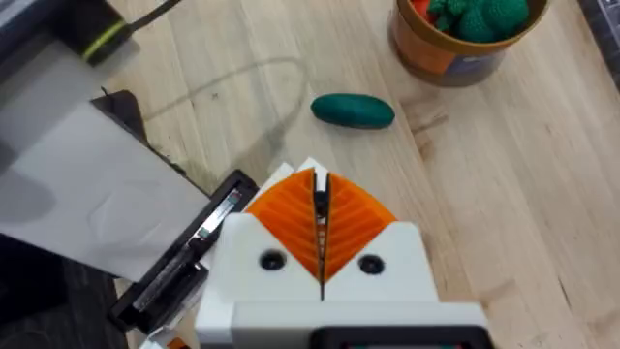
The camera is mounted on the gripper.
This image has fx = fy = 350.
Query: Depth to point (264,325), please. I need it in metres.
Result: 0.092
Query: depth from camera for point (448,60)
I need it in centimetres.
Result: 35.7
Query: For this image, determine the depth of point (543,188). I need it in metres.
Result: 0.395
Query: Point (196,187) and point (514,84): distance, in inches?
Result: 15.4
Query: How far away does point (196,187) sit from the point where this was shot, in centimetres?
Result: 18.8
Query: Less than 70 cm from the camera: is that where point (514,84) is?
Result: Yes
